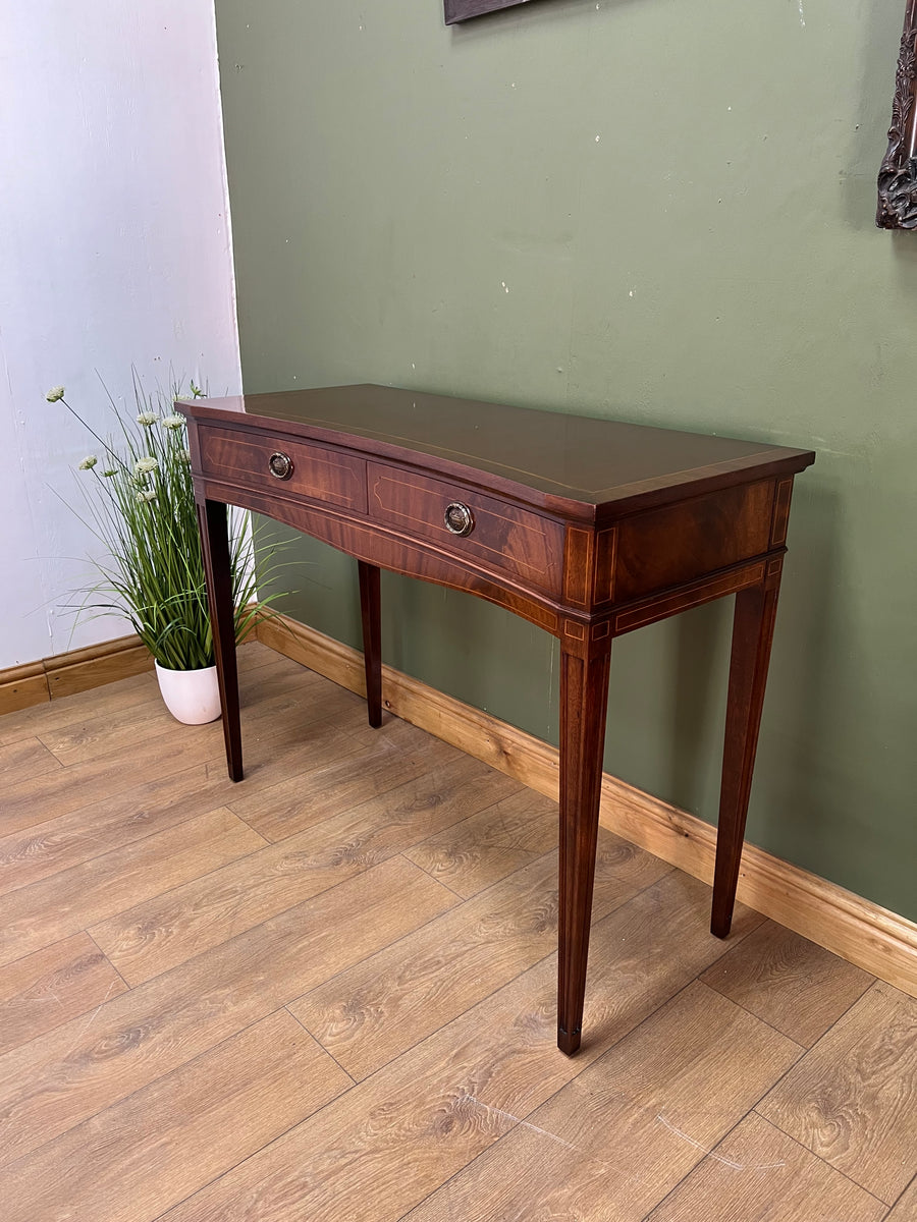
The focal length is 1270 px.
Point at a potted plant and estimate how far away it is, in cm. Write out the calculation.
Location: (160, 548)
Edge pixels: (136, 379), (204, 721)
Apparent size = √((204 - 136)² + (721 - 379)²) = 349 px
True size ≈ 78.2 cm
Depth = focal length × true size / apparent size = 1270 × 78.2 / 349 = 284.6 cm
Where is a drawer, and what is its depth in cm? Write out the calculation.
Location: (488, 525)
Edge pixels: (368, 482), (561, 564)
Apparent size = √((561 - 368)² + (564 - 482)²) = 210 px
True size ≈ 29.4 cm
Depth = focal length × true size / apparent size = 1270 × 29.4 / 210 = 177.8 cm
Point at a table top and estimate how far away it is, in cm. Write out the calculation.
Location: (515, 444)
Edge pixels: (182, 404), (808, 463)
Apparent size = √((808 - 182)² + (463 - 404)²) = 629 px
True size ≈ 94.7 cm
Depth = focal length × true size / apparent size = 1270 × 94.7 / 629 = 191.2 cm
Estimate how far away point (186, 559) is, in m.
2.745
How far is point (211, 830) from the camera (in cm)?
244.5
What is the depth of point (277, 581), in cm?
330.4
